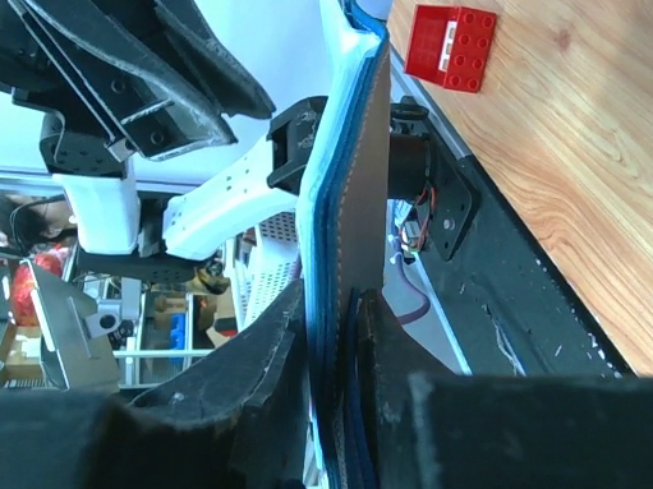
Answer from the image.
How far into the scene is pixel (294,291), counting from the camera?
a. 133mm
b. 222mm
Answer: a. 133mm
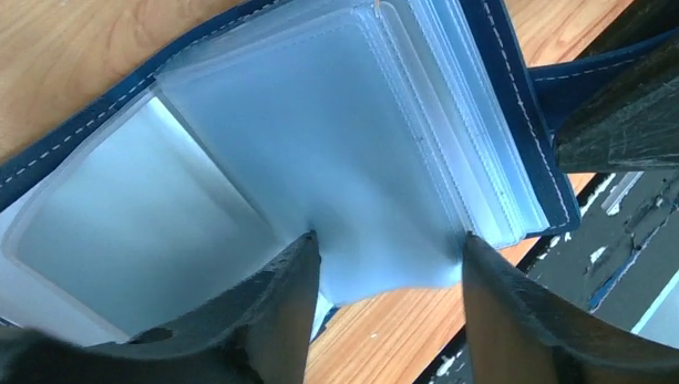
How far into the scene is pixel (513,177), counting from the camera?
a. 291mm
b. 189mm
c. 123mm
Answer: c. 123mm
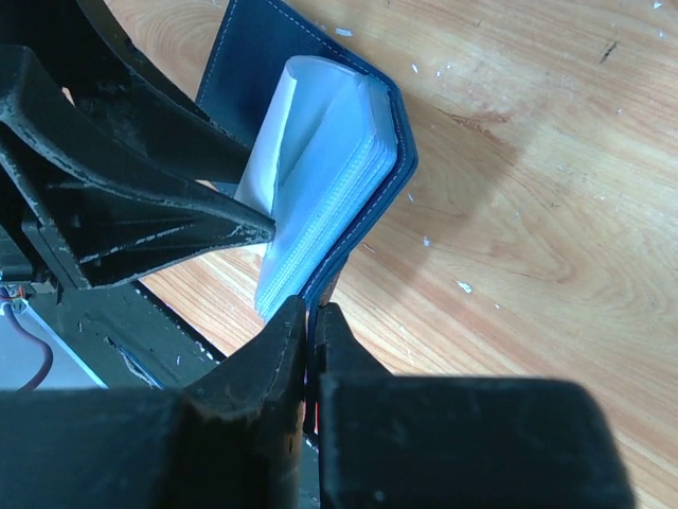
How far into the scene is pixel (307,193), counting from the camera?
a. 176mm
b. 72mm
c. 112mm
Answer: a. 176mm
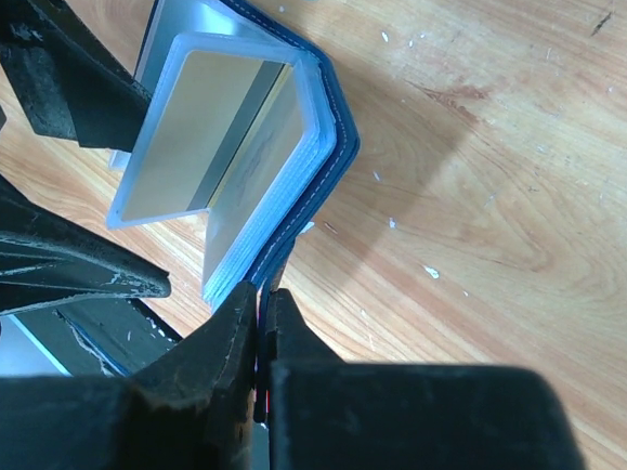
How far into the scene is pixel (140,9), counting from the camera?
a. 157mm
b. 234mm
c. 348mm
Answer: b. 234mm
